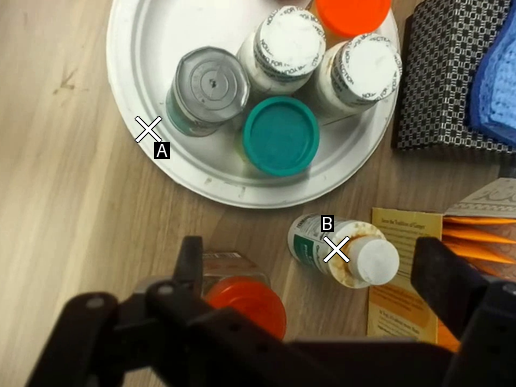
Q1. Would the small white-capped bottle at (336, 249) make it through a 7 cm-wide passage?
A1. Yes.

